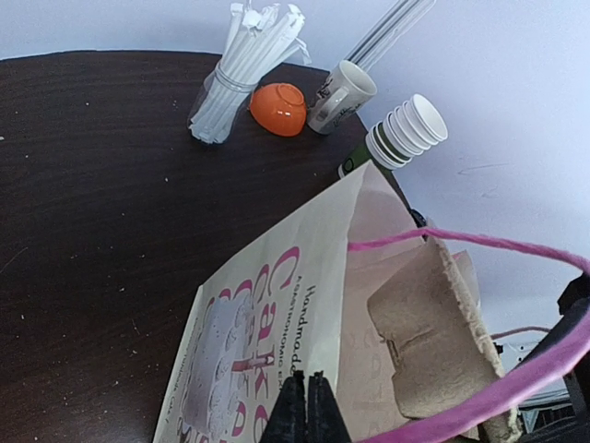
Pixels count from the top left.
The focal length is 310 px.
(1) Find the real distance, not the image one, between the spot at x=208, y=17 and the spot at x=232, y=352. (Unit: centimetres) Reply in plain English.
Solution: About 56.7cm apart.
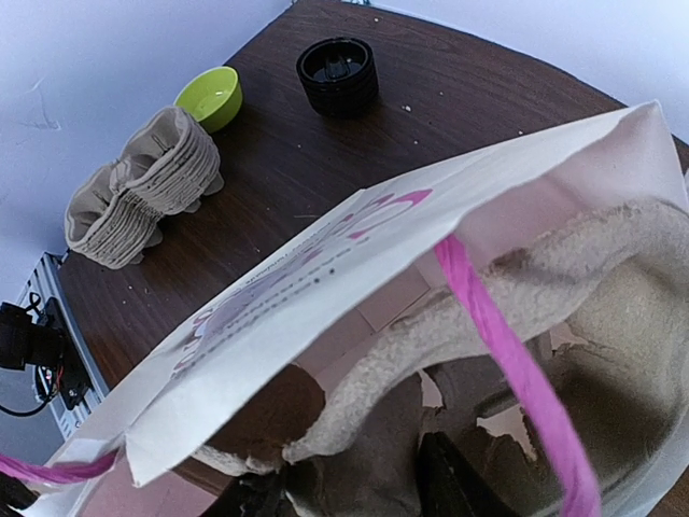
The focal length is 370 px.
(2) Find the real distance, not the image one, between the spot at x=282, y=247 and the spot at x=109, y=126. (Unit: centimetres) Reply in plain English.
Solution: About 42.5cm apart.
